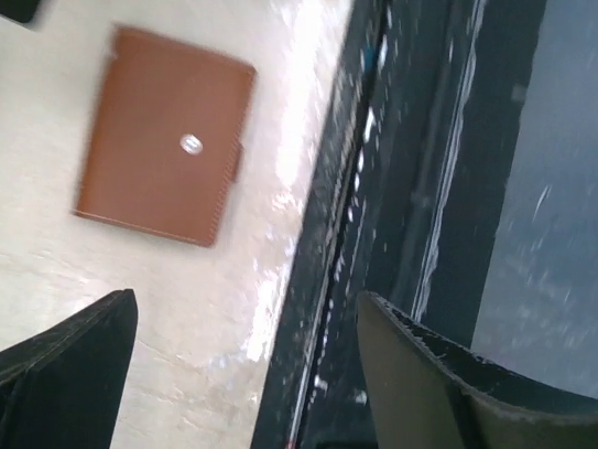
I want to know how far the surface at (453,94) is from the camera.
31.9 centimetres
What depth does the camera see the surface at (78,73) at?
25.0 centimetres
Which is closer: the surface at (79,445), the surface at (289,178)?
the surface at (79,445)
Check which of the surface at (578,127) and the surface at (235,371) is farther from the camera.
the surface at (578,127)
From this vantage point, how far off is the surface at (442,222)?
32.1 centimetres
